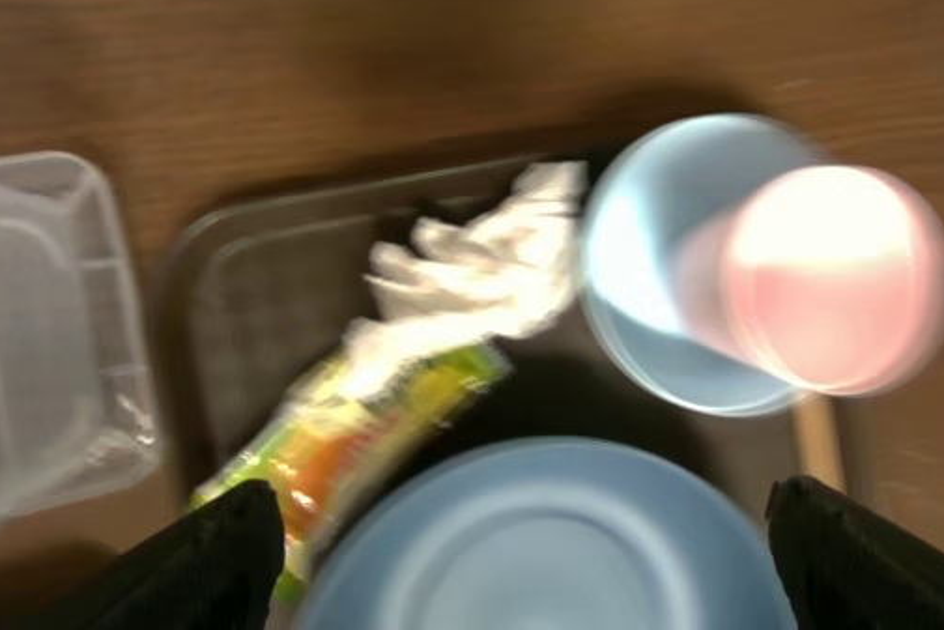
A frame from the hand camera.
With respect to the fingers, the light-blue bowl at [694, 169] is located on the right.
Centering the tool tip on the brown tray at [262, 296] calls for a sideways translation of 4.4 inches to the left.
Along the tool axis, the light-blue bowl at [694, 169] sits beyond the tool tip by 7.6 inches.
In the gripper's frame, the light-blue bowl at [694, 169] sits relative to its pointing line, up or down, at 0.2 inches up.
